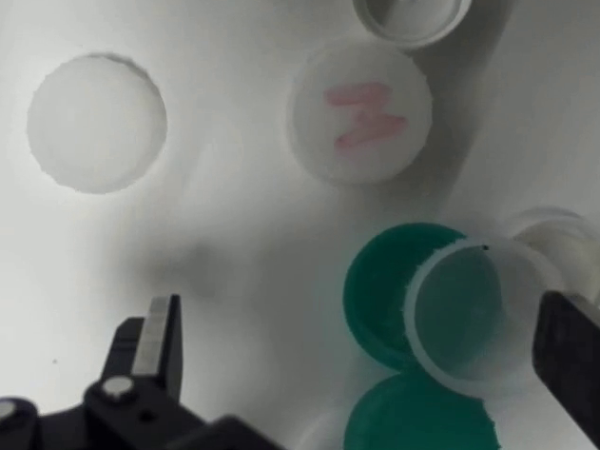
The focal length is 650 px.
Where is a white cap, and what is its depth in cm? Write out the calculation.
Pixel: (358, 98)
Opposite edges: (288, 112), (431, 112)
Apparent size = 431 - 288 = 143 px
Actual size ≈ 3.9 cm
Depth = focal length · actual size / apparent size = 650 · 3.9 / 143 = 17.7 cm
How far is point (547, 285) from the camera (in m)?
0.175
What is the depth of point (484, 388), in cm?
17.6
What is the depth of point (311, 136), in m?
0.180
